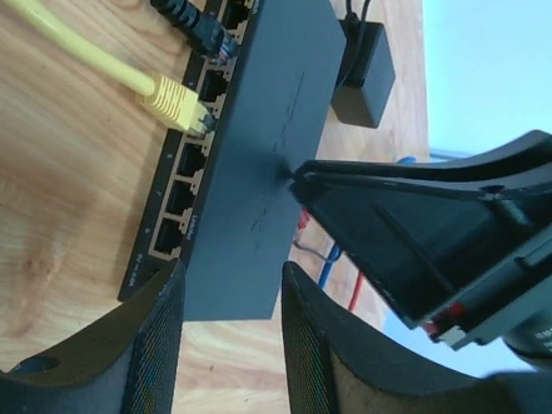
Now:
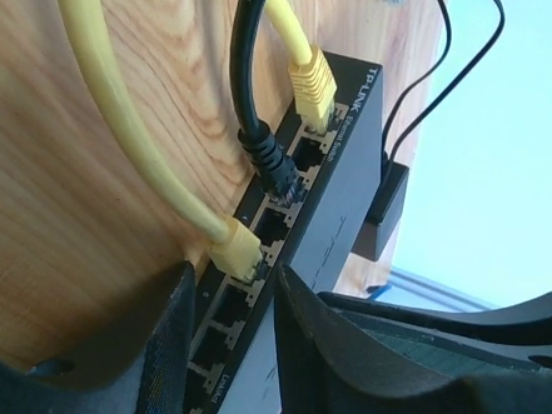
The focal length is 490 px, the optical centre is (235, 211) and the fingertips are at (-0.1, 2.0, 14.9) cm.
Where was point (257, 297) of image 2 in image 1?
[210, 148]
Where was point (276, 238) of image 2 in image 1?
[218, 93]
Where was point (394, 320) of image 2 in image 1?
[366, 175]
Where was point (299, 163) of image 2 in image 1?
[229, 23]
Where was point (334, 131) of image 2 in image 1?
out of view
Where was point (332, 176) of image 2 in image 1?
[259, 27]
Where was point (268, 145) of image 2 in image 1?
[177, 3]
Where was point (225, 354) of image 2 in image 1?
[192, 199]
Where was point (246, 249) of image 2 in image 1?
[181, 101]
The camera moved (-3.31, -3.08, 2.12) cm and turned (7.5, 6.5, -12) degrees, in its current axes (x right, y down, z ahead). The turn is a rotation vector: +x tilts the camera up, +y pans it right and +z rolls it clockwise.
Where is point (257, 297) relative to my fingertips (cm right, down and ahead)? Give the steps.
Match in image 1: (210, 148)
Lens distortion: small
Corrected for the turn = (210, 148) rotated by (-7.5, -6.5, 12) degrees = (162, 202)
Parallax in x = 162 - 257 = -95 px
Pixels from centre = 162 - 235 = -73 px
Depth = (focal length * move right - pixels from centre * move ahead) / parallax = (490 * (-3.31) - (-73) * 2.12) / (-95) = (-1621.9 - (-154.76)) / (-95) = -1467.14 / (-95) = 15.4 cm
Right of the camera = (x - centre x) * depth / focal length = (257 - 235) * 15.4 / 490 = 0.7 cm
Down from the camera = (y - centre y) * depth / focal length = (297 - 211) * 15.4 / 490 = 2.7 cm
From the fingertips = (right, down, depth) - fingertips = (0.7, 2.7, 15.4) - (-0.1, 2.0, 14.9) = (0.8, 0.7, 0.5) cm
Is that point where the fingertips would close? yes
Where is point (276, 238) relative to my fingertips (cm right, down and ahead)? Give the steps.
Match in image 1: (218, 93)
Lens distortion: small
Corrected for the turn = (218, 93) rotated by (-7.5, -6.5, 12) degrees = (181, 151)
Parallax in x = 181 - 276 = -95 px
Pixels from centre = 181 - 235 = -54 px
Depth = (focal length * move right - pixels from centre * move ahead) / parallax = (490 * (-3.31) - (-54) * 2.12) / (-95) = (-1621.9 - (-114.48)) / (-95) = -1507.42 / (-95) = 15.9 cm
Right of the camera = (x - centre x) * depth / focal length = (276 - 235) * 15.9 / 490 = 1.3 cm
Down from the camera = (y - centre y) * depth / focal length = (238 - 211) * 15.9 / 490 = 0.9 cm
From the fingertips = (right, down, depth) - fingertips = (1.3, 0.9, 15.9) - (-0.1, 2.0, 14.9) = (1.4, -1.1, 1.0) cm
Is that point where the fingertips would close? no
